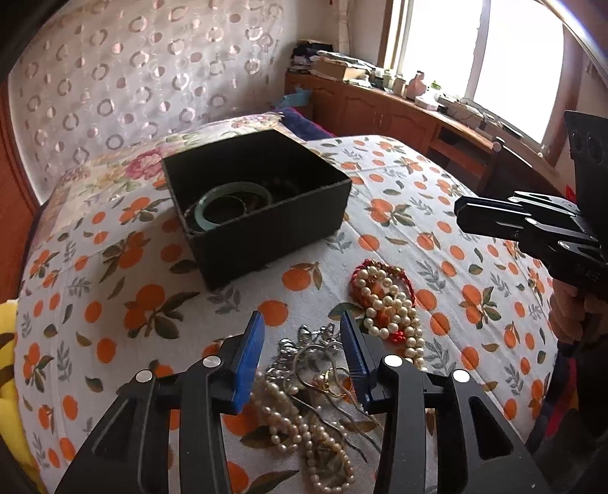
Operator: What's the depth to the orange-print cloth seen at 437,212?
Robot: ~0.257 meters.
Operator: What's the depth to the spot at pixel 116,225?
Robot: ~0.196 meters.
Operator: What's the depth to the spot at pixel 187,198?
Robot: ~0.211 meters.
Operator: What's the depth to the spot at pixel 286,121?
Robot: ~1.145 meters.
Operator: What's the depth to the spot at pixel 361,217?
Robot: ~0.232 meters.
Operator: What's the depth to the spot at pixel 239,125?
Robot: ~1.071 meters.
